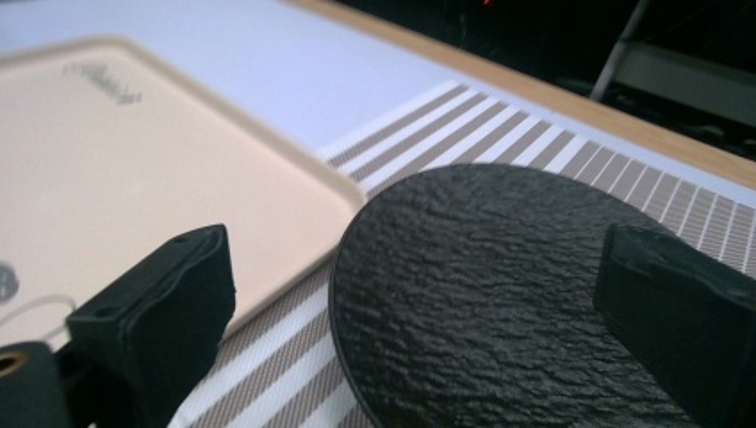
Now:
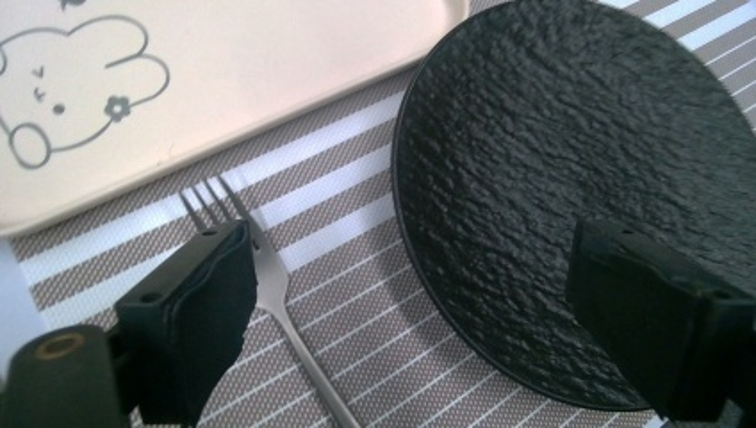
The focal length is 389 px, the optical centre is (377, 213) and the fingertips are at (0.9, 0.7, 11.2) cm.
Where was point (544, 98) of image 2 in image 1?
[459, 242]
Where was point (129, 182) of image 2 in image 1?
out of view
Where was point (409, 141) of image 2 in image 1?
[346, 316]
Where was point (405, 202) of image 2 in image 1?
[360, 377]
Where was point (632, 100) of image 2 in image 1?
[532, 220]
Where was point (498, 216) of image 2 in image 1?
[463, 360]
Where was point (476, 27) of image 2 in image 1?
[376, 207]
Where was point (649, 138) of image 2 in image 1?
[564, 242]
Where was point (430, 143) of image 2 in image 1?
[368, 312]
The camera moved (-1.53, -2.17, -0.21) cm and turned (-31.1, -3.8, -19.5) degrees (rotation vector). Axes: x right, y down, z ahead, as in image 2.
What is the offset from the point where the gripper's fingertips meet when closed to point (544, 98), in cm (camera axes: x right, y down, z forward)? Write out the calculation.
In image 1: (459, 242)
Lens distortion: small
Without the rotation = (459, 242) rotated by (31.1, 3.8, 19.5) degrees = (518, 55)
Disparity in y = 55 - 98 = -43 px
Pixels from centre = 55 - 213 = -158 px
Depth = (focal length * move down - pixels from centre * move ahead) / disparity = (389 * (-2.17) - (-158) * (-0.21)) / (-43) = (-844.13 - 33.18) / (-43) = -877.31 / (-43) = 20.4 cm
Right of the camera = (x - centre x) * depth / focal length = (544 - 377) * 20.4 / 389 = 8.8 cm
Down from the camera = (y - centre y) * depth / focal length = (98 - 213) * 20.4 / 389 = -6.0 cm
From the fingertips = (right, down, depth) - fingertips = (8.8, -6.0, 20.4) - (0.9, 0.7, 11.2) = (7.9, -6.7, 9.2) cm
Between the fingers? no
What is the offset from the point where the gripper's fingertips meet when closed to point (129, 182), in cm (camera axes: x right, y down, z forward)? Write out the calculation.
In image 1: out of view, so can't triangulate
Depth by eye ~ 16.6 cm
Right of the camera = (x - centre x) * depth / focal length = (129 - 377) * 16.6 / 389 = -10.6 cm
Down from the camera = (y - centre y) * depth / focal length = (182 - 213) * 16.6 / 389 = -1.3 cm
From the fingertips = (right, down, depth) - fingertips = (-10.6, -1.3, 16.6) - (0.9, 0.7, 11.2) = (-11.5, -2.0, 5.4) cm
Between the fingers? no
